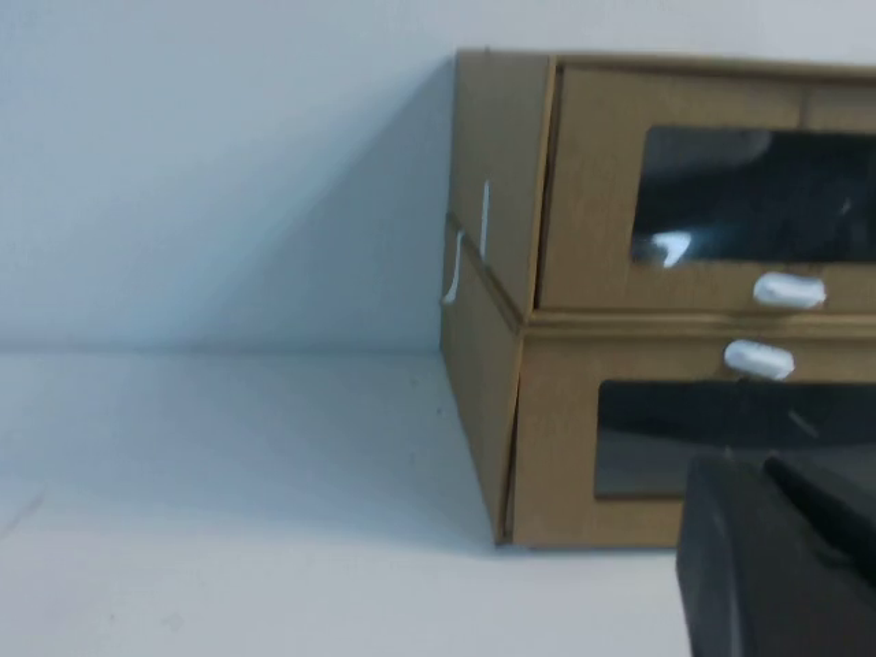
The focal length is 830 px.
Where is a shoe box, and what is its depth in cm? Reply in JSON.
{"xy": [685, 192], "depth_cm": 41.7}
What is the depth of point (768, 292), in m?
0.43
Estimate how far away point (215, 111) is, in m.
0.66
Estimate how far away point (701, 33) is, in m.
0.66
